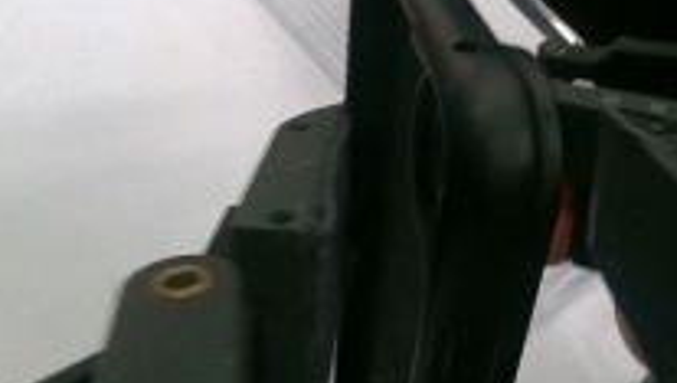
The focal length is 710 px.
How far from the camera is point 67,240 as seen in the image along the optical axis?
25.9 centimetres

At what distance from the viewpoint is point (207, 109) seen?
33.0cm

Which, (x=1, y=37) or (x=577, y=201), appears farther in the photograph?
(x=1, y=37)

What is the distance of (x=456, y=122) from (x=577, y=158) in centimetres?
6.9

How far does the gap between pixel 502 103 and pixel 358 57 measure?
2.57 inches

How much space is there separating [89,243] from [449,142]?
20.6 centimetres

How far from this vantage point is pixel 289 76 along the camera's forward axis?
0.370 m

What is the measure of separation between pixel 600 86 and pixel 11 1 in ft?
0.862

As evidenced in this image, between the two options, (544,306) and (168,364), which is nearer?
(168,364)

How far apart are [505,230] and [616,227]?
0.055 feet

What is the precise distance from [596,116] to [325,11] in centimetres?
29.9

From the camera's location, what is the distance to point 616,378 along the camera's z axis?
0.333 meters

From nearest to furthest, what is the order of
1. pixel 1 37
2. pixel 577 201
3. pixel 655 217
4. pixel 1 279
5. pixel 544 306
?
1. pixel 655 217
2. pixel 577 201
3. pixel 1 279
4. pixel 1 37
5. pixel 544 306

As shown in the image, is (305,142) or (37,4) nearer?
(305,142)

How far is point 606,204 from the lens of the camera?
98mm

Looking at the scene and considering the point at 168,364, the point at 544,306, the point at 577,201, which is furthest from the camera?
the point at 544,306

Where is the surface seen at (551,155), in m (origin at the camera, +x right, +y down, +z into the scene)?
(0.025, -0.004, 0.081)

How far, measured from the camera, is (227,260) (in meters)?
0.076

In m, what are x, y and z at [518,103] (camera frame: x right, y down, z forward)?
(0.021, -0.010, 0.082)

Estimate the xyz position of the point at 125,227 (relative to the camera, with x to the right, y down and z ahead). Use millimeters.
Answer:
(-78, 13, 272)

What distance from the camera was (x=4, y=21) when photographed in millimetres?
312

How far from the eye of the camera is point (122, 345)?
0.064 metres

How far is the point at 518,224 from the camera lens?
0.295 ft
